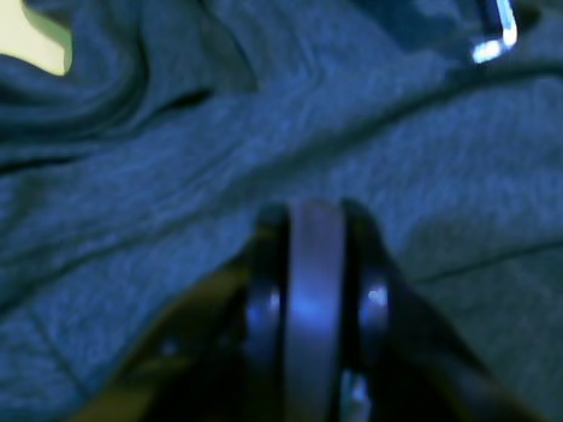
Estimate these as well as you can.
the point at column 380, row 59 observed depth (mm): 234
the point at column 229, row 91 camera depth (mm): 209
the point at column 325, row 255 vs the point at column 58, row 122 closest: point at column 325, row 255
